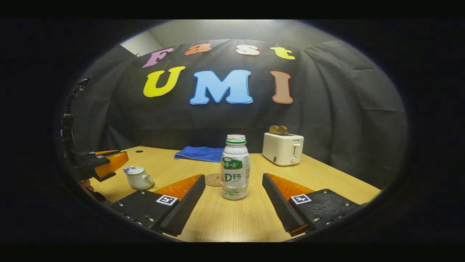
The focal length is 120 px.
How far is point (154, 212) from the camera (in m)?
0.055
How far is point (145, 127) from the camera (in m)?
0.711
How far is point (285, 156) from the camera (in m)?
0.434
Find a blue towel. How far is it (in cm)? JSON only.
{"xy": [207, 154], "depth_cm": 58.8}
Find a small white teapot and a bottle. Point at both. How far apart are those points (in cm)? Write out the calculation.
Small white teapot: at (139, 179), depth ≈ 22.6 cm
Bottle: at (234, 158), depth ≈ 21.7 cm
Difference in the image plane ≈ 25.2 cm
Depth difference = 22.6 − 21.7 = 0.9 cm
Straight-line distance = √(difference in the image plane² + depth difference²) = √(25.2² + 0.9²) = 25.2 cm
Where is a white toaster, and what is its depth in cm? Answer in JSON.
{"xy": [283, 146], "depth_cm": 43.0}
